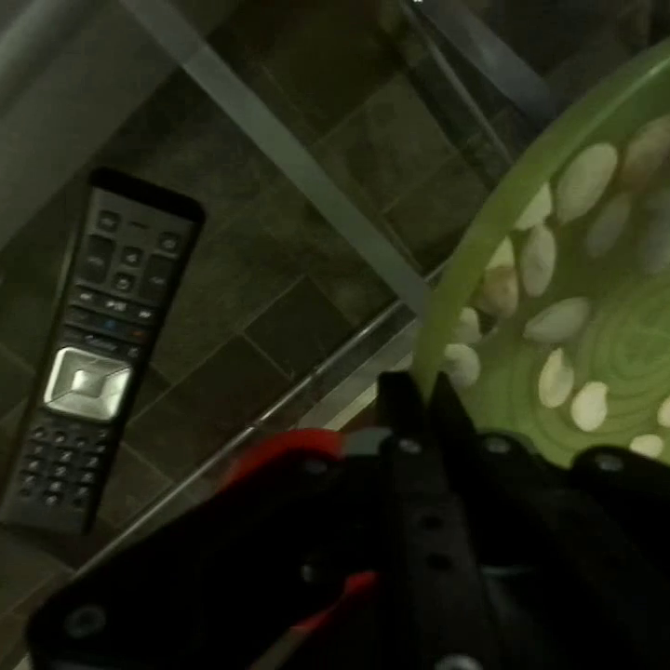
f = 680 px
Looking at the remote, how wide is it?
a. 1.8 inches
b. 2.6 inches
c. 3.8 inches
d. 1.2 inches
a. 1.8 inches
